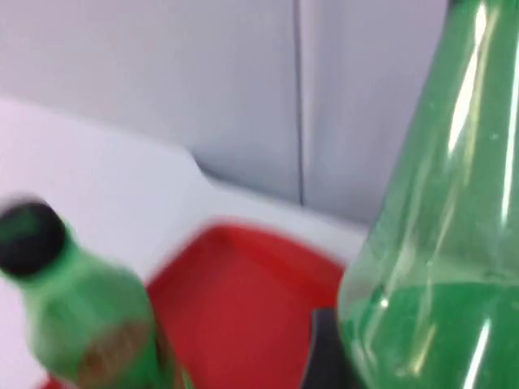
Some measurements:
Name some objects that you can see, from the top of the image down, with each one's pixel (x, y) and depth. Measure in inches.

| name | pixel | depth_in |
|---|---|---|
| red tray | [236, 305] | 17.8 |
| green bottle | [92, 322] | 9.4 |

